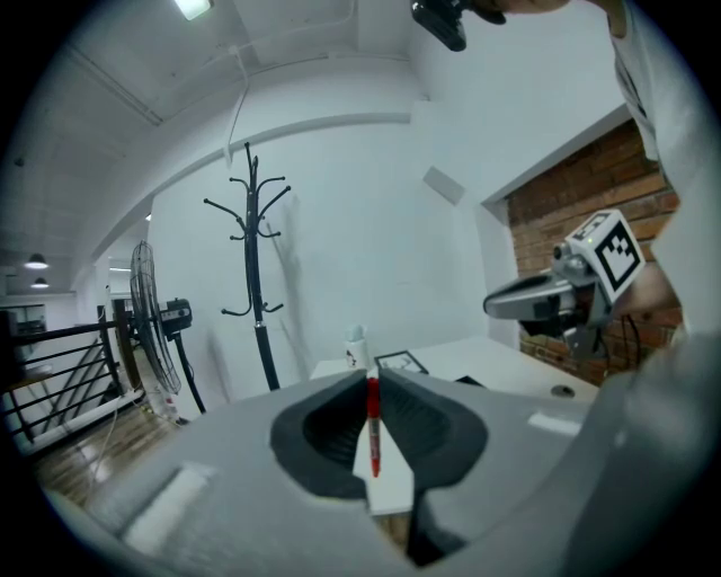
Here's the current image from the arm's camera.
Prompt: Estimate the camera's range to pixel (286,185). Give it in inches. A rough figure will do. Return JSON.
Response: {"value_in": 32}

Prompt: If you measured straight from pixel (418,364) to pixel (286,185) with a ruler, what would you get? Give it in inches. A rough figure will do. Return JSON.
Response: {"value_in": 43}

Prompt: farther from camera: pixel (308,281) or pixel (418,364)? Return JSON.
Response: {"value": "pixel (308,281)"}

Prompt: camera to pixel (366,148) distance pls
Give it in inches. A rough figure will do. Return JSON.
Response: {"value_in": 32}

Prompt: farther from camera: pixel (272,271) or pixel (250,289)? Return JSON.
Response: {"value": "pixel (272,271)"}

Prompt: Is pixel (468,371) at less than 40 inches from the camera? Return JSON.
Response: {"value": true}

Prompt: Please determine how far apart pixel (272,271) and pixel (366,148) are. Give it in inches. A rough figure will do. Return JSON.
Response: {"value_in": 34}

